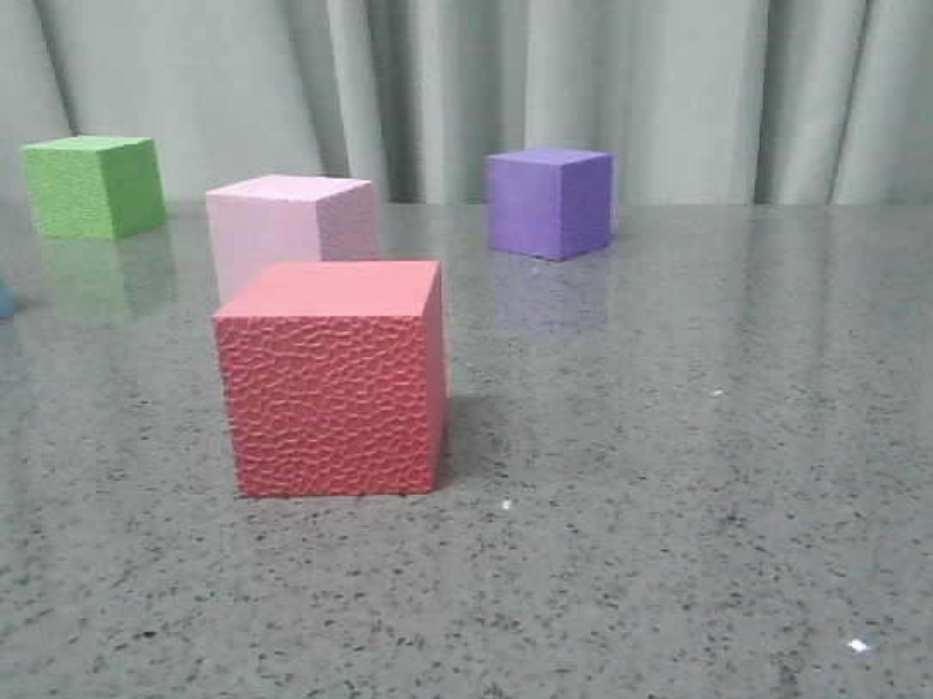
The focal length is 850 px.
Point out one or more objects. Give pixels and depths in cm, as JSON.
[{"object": "red textured foam cube", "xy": [335, 371], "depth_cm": 24.9}, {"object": "dark purple foam cube", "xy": [555, 205], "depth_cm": 51.8}, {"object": "grey curtain backdrop", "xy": [691, 102], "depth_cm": 67.6}, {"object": "green foam cube", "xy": [79, 188], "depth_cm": 56.1}, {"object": "pink foam cube", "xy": [279, 218], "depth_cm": 40.9}]
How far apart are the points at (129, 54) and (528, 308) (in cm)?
41.3
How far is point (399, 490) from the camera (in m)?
0.266
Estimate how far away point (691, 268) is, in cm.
71.6
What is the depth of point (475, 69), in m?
0.705
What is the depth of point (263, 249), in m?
0.419
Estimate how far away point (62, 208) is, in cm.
56.9
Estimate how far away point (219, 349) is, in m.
0.246
